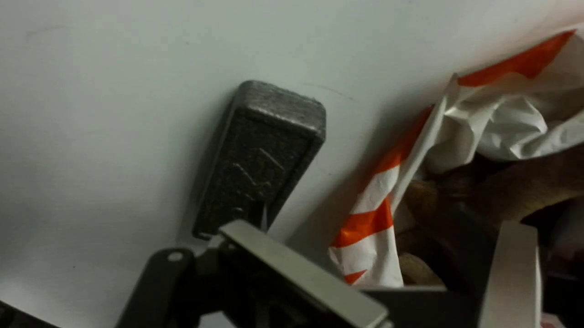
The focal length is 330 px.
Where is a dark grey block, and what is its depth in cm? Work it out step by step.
Position in the image: (272, 139)
Edges: (216, 155), (298, 179)
Apparent size = √((298 − 216)² + (179 − 155)²) = 85 px
Real size ≈ 5.0 cm
Distance = focal length × real size ÷ apparent size = 330 × 5.0 ÷ 85 = 19.4 cm
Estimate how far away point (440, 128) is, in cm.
18.7
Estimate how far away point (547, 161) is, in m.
0.18
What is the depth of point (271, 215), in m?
0.23
